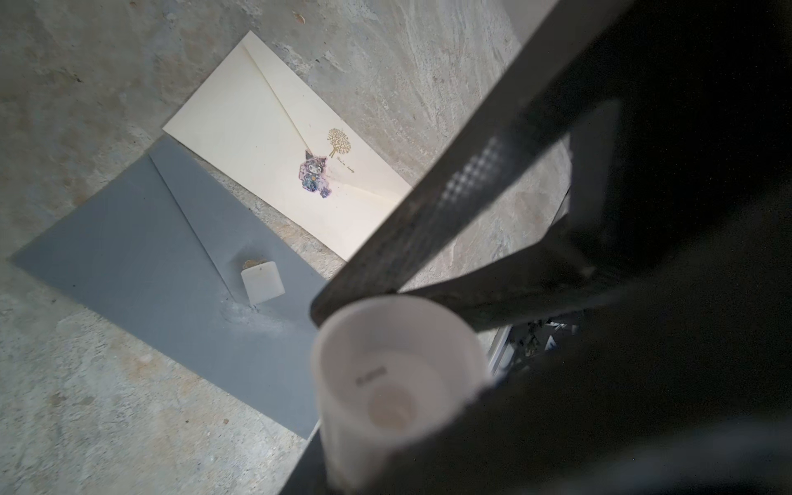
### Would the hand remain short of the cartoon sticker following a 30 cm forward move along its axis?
Nope

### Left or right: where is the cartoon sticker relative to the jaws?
Left

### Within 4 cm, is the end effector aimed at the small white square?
Nope

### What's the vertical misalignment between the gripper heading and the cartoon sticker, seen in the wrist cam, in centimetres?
Up: 4.3 cm

